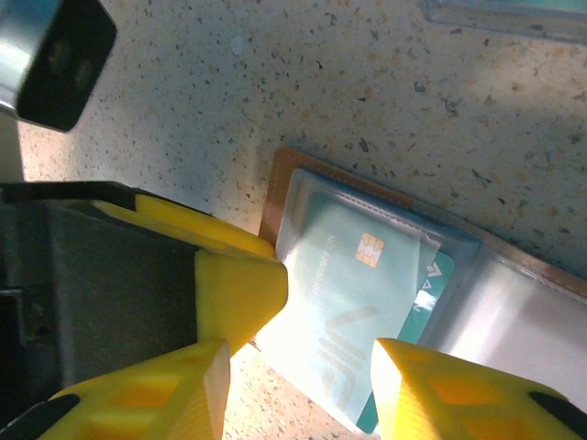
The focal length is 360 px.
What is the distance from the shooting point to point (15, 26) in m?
0.10

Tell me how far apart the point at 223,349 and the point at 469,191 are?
0.09 meters

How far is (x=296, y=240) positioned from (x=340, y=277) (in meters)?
0.02

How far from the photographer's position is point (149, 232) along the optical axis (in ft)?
0.30

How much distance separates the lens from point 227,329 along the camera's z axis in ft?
0.31

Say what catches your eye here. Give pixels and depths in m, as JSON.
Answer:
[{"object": "teal card", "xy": [335, 312], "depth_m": 0.137}]

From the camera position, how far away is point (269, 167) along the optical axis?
158mm

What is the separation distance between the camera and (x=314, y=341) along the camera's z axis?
14.7cm

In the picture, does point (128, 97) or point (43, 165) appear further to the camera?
point (43, 165)

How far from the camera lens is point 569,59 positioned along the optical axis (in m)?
0.09

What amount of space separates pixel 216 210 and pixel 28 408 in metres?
0.11

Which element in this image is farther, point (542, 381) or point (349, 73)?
point (349, 73)

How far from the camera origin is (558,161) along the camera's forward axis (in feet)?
0.32

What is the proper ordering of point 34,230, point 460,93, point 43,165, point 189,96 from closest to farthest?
point 34,230, point 460,93, point 189,96, point 43,165

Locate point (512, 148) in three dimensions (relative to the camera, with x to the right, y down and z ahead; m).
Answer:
(0.063, -0.022, 0.103)

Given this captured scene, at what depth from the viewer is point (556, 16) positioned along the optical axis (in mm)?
90

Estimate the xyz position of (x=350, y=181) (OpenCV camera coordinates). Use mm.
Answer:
(21, -16, 134)

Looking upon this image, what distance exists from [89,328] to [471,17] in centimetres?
13.2
